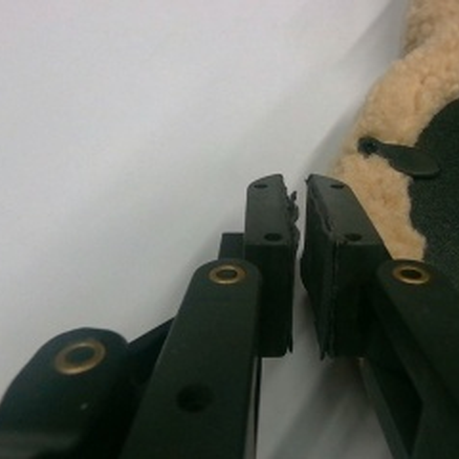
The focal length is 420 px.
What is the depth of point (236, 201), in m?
0.131
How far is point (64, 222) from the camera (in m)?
0.127
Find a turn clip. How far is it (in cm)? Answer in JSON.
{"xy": [398, 159], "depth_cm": 12.3}
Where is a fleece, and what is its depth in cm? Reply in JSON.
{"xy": [448, 58], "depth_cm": 13.8}
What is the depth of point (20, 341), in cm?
11.1
